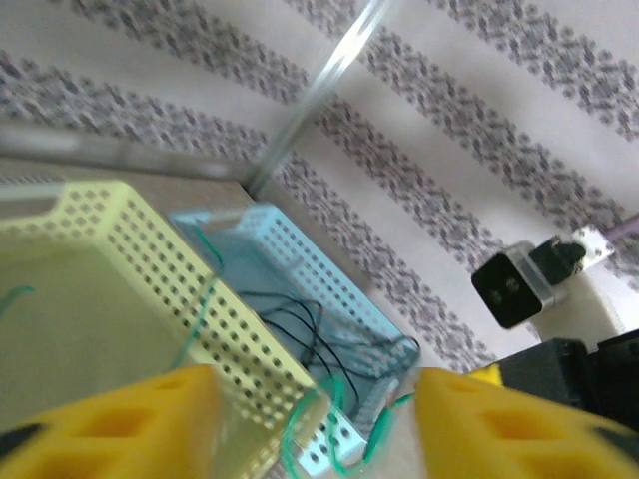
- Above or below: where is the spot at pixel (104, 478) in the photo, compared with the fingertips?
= below
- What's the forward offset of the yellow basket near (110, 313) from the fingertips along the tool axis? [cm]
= 22.2
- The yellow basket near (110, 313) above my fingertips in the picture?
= yes
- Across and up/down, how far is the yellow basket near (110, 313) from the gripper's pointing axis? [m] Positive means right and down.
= -0.188, 0.144
